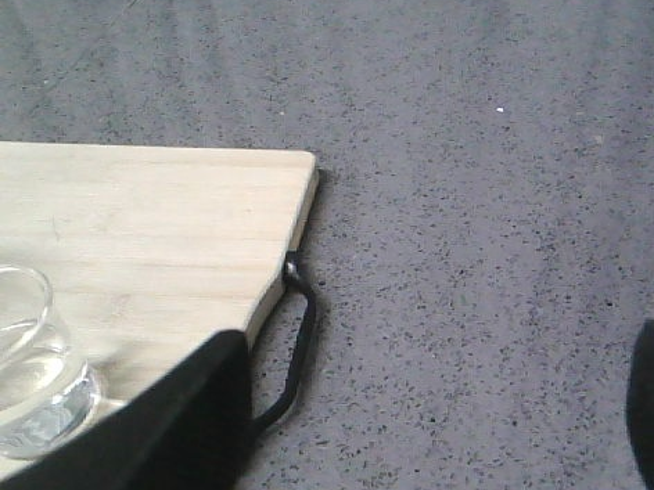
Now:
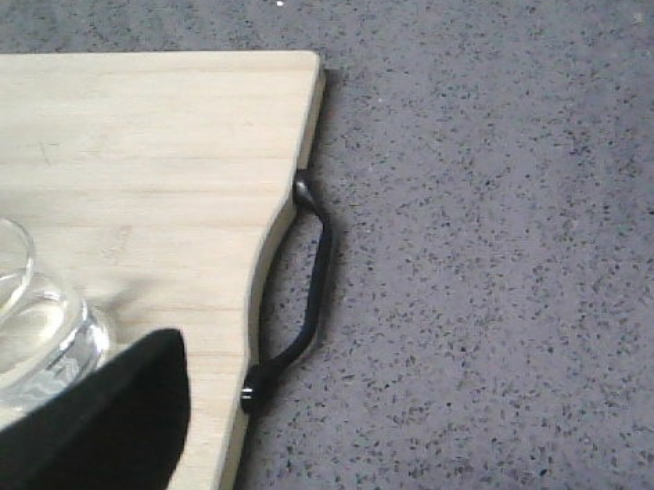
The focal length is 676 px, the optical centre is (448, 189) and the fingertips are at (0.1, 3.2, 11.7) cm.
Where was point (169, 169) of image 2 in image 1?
[170, 246]
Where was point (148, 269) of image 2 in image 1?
[143, 333]
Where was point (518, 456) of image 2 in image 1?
out of view
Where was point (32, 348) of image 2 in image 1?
[27, 394]
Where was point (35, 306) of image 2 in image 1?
[36, 357]
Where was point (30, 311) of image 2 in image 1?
[30, 362]
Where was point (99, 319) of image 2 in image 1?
[92, 375]
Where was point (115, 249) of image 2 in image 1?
[114, 314]
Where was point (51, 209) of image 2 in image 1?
[58, 277]
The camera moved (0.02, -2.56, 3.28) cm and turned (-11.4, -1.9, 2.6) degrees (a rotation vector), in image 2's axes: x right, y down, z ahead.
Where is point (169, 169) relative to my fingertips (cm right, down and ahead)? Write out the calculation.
Match in image 1: (170, 246)
Lens distortion: small
Without the rotation = (170, 246) rotated by (11.4, 1.9, -2.6) degrees = (195, 123)
Shift in y = 123 − 169 = -46 px
Pixels from centre = 123 − 189 = -66 px
Depth = (focal length × move down − pixels from centre × move ahead) ÷ shift = (676 × (-2.56) − (-66) × 3.28) ÷ (-46) = (-1730.56 − (-216.48)) ÷ (-46) = -1514.08 ÷ (-46) = 32.9 cm
Right of the camera ≈ -13.4 cm
Down from the camera ≈ -0.9 cm
Offset = (right, down, depth) − fingertips = (-13.4, -0.9, 32.9) − (0.1, 3.2, 11.7) = (-13.5, -4.1, 21.2) cm
If I closed now, would that point be between the fingertips? no
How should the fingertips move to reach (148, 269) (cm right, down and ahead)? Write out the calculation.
Match in image 1: (143, 333)
Lens distortion: small
Without the rotation = (143, 333) rotated by (11.4, 1.9, -2.6) degrees = (180, 208)
Shift in y = 208 − 269 = -61 px
Pixels from centre = 208 − 189 = 19 px
Depth = (focal length × move down − pixels from centre × move ahead) ÷ shift = (676 × (-2.56) − 19 × 3.28) ÷ (-61) = (-1730.56 − 62.32) ÷ (-61) = -1792.88 ÷ (-61) = 29.4 cm
Right of the camera = (x − centre x) × depth ÷ focal length = (148 − 448) × 29.4 ÷ 676 = -13.0 cm
Down from the camera = (y − centre y) × depth ÷ focal length = (269 − 189) × 29.4 ÷ 676 = 3.5 cm
Offset = (right, down, depth) − fingertips = (-13.0, 3.5, 29.4) − (0.1, 3.2, 11.7) = (-13.1, 0.3, 17.7) cm
If I closed now, would that point be between the fingertips? no
